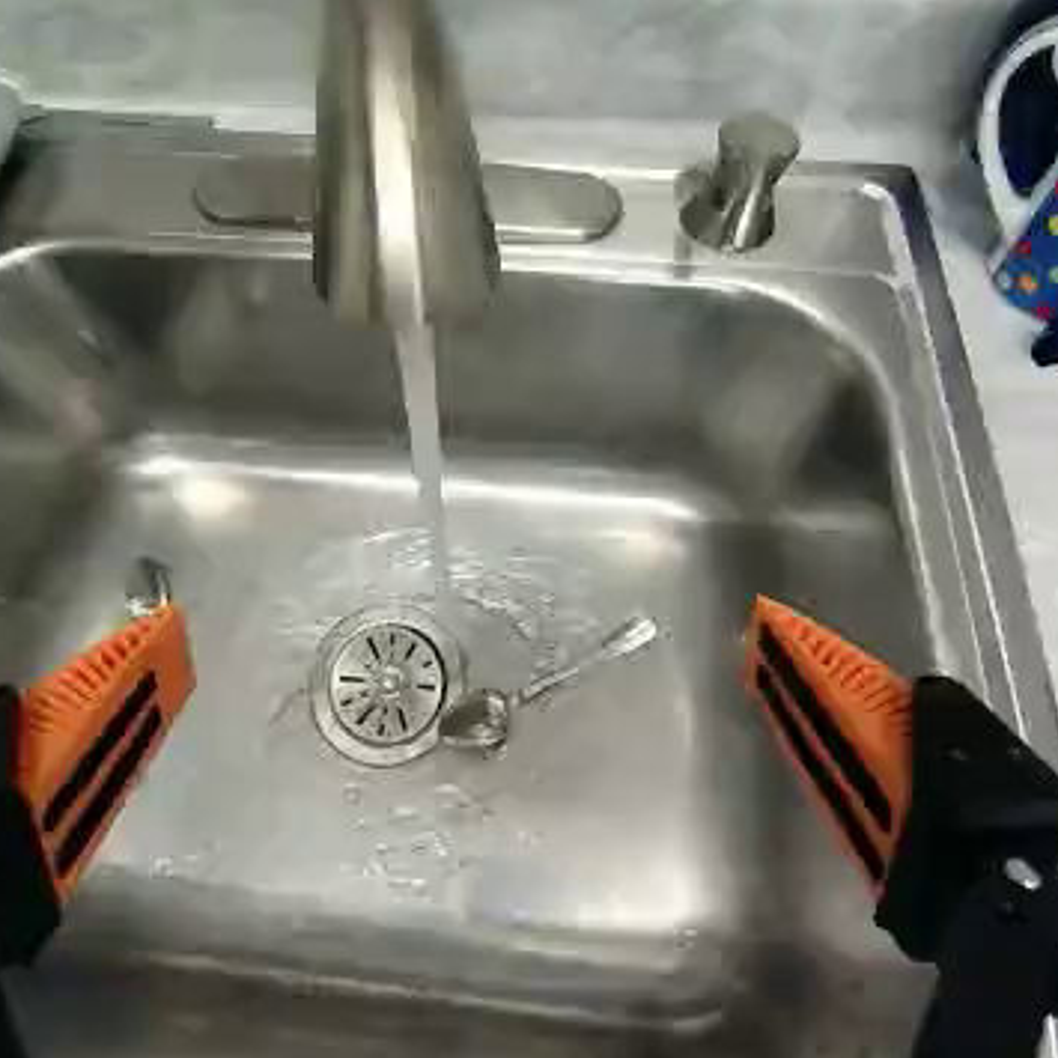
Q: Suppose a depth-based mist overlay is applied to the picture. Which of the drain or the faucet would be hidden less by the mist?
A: The faucet.
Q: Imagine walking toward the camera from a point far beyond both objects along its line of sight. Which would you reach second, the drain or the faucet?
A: The faucet.
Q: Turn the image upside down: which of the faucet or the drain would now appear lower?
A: The faucet.
